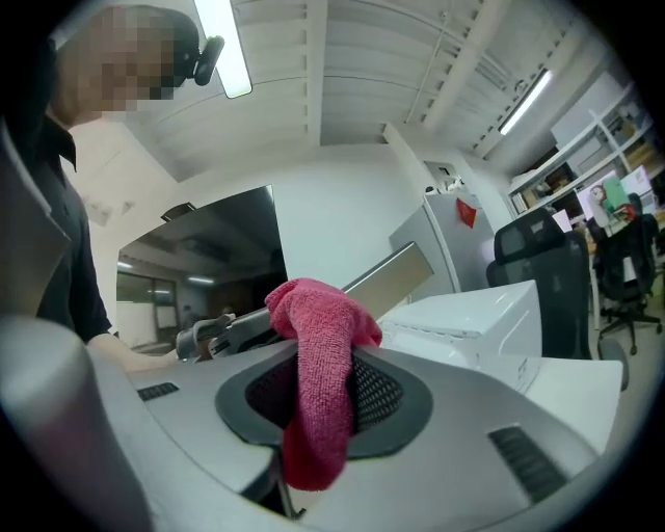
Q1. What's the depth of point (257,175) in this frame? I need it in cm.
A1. around 135.7 cm

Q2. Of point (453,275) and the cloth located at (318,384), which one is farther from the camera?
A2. point (453,275)

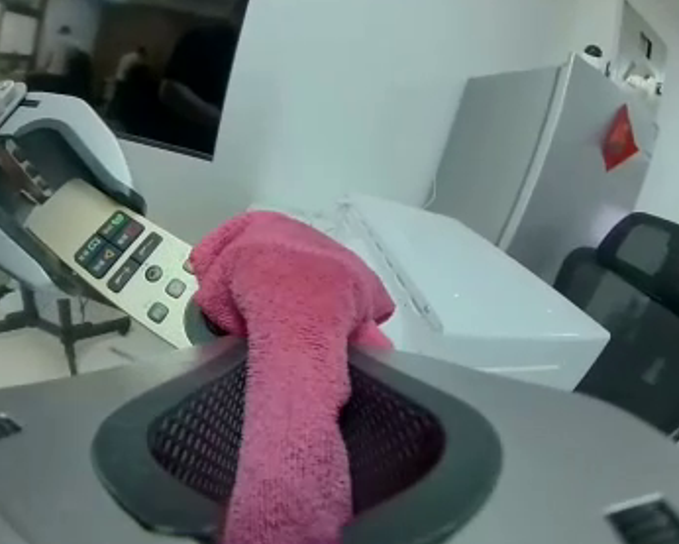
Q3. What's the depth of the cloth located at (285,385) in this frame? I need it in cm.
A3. around 8.4 cm

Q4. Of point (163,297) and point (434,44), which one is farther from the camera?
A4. point (434,44)

